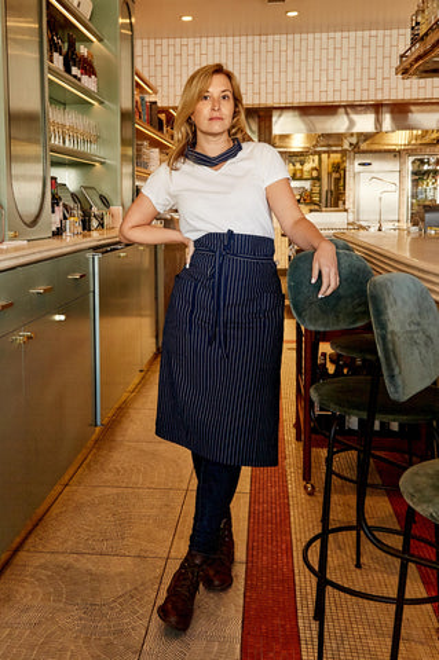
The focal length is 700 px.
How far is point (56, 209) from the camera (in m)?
3.966
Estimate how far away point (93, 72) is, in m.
5.074
